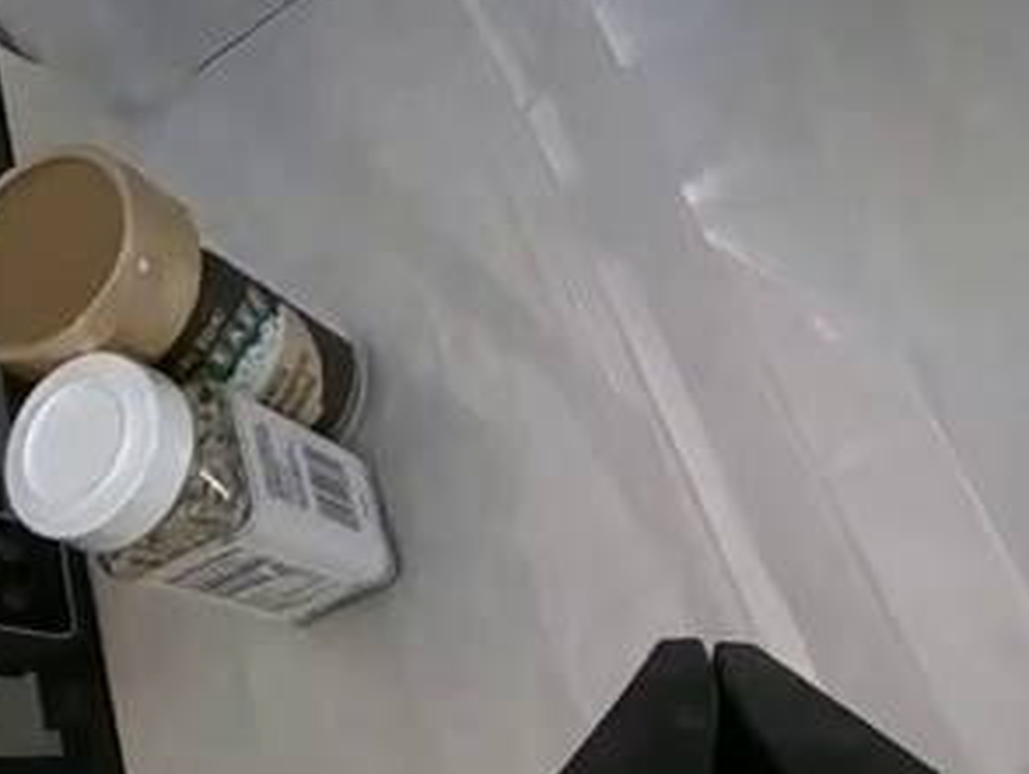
- the white-topped jar distance to camera: 0.258 m
- the white-topped jar width (real): 0.050 m
- the white-topped jar end-to-end length: 0.108 m
